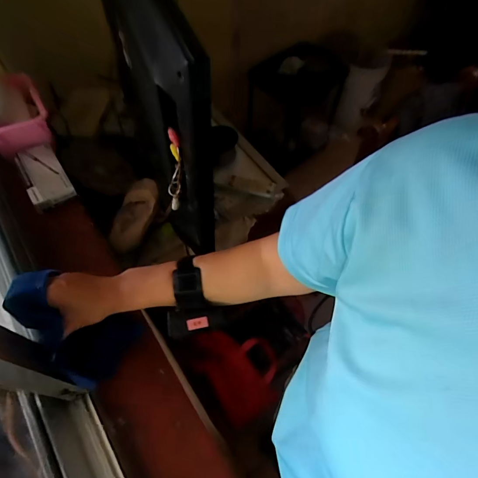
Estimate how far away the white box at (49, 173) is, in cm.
65.6
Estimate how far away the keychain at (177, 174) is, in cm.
51.8
